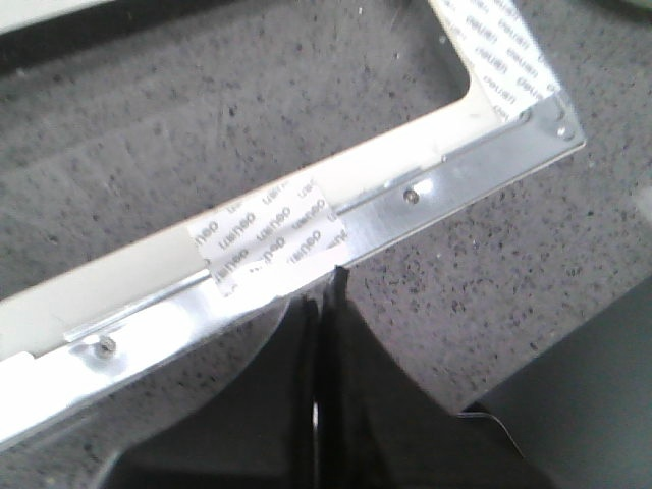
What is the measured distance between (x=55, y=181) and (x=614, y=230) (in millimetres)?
253

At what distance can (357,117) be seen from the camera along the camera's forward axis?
0.782ft

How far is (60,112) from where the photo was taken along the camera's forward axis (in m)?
0.215

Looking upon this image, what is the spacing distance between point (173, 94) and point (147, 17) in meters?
0.041

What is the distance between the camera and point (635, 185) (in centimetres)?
25.2

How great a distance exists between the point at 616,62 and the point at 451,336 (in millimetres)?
180

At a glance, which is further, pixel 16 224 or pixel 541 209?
pixel 541 209

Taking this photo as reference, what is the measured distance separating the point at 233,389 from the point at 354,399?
0.74 inches

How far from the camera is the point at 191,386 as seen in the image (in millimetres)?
193

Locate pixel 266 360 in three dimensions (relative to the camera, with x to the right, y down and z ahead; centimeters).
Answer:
(-1.1, 2.5, 9.1)

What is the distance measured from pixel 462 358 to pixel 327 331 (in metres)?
0.120

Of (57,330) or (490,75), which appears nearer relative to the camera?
(57,330)

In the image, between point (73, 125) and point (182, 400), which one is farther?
point (73, 125)

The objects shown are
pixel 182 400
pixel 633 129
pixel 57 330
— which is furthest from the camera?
pixel 633 129

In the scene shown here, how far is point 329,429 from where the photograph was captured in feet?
0.303

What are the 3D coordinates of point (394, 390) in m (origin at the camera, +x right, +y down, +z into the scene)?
(0.011, 0.026, 0.079)

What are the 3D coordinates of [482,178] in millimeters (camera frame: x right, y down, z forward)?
(62, -17, 200)

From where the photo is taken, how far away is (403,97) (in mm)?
246

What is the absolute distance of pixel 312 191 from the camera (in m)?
0.186

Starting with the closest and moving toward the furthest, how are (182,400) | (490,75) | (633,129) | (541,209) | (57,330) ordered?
(57,330) < (182,400) < (490,75) < (541,209) < (633,129)

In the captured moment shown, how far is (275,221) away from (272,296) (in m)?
0.027

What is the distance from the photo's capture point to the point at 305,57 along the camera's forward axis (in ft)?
0.796

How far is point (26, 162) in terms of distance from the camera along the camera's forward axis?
20.7 centimetres
